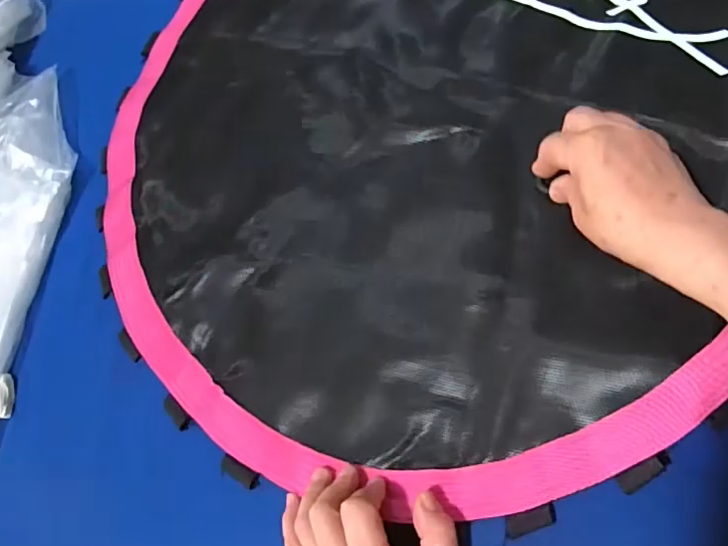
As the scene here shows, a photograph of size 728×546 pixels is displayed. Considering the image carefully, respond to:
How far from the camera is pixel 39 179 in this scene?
0.639 metres

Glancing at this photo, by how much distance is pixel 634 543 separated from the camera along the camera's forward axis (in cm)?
36.1

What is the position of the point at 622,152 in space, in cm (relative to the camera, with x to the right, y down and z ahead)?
(15.6, -7.7, 35.0)

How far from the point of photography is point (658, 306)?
1.273 ft

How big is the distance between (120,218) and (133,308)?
0.109m

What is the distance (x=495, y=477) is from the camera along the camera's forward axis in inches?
15.67

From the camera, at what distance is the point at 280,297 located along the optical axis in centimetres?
52.8

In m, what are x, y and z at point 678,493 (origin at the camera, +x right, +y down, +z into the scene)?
(0.204, 0.150, 0.352)

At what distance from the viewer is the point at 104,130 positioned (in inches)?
26.14

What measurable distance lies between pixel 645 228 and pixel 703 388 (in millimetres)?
118

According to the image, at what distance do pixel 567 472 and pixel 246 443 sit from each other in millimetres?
248

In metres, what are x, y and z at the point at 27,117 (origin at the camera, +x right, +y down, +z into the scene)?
(-0.458, -0.200, 0.704)

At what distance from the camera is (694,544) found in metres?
0.354

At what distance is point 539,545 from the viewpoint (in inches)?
15.01

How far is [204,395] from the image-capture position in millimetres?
498
